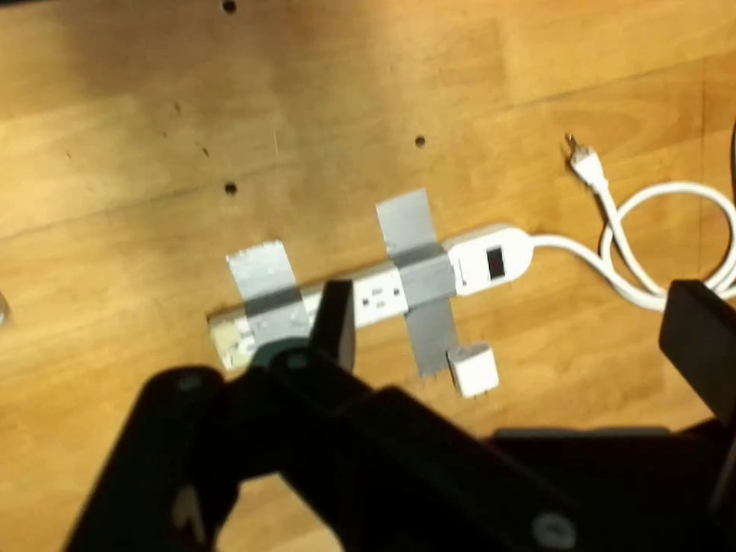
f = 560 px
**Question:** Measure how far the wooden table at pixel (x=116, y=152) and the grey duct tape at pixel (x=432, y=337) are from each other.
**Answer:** Around 0.294 m.

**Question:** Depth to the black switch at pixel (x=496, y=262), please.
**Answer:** Around 0.493 m.

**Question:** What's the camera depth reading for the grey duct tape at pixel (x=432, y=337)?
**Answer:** Around 0.515 m.

